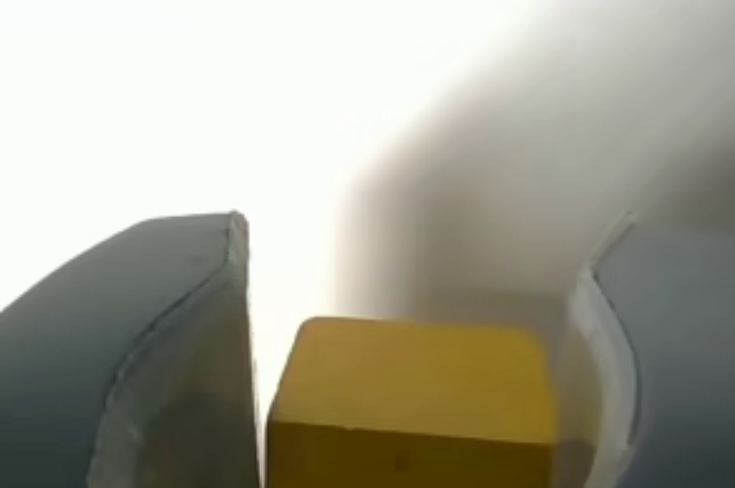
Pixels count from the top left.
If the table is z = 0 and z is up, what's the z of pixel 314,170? It's 0.000m up.
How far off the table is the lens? The camera is at 0.210m.
